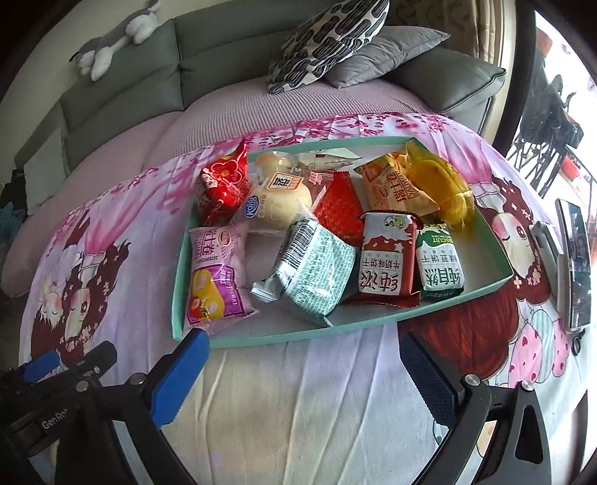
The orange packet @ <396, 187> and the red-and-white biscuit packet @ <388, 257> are 8 centimeters apart.
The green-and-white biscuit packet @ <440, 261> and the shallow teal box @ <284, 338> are 13 centimeters apart.
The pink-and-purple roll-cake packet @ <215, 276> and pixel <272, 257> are 6 centimeters apart.
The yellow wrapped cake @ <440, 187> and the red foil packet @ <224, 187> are 20 centimeters apart.
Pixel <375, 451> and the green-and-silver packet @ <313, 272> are 14 centimeters apart.
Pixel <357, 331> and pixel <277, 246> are 11 centimeters apart.
